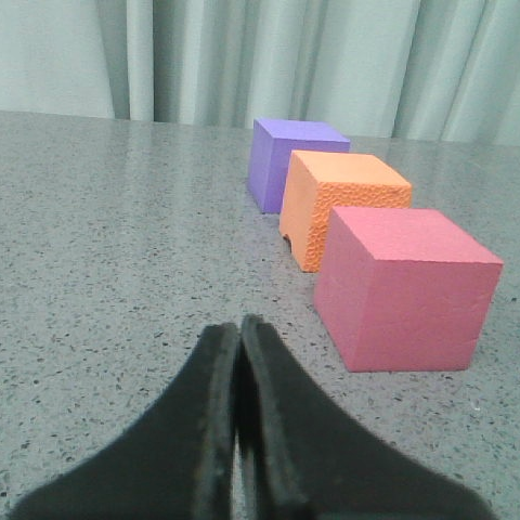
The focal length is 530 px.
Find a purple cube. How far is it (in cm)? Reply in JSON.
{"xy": [275, 135], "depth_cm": 38.6}
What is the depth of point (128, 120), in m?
0.618
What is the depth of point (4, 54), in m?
0.571
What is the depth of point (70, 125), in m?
0.570
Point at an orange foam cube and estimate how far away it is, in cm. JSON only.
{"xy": [324, 179], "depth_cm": 30.6}
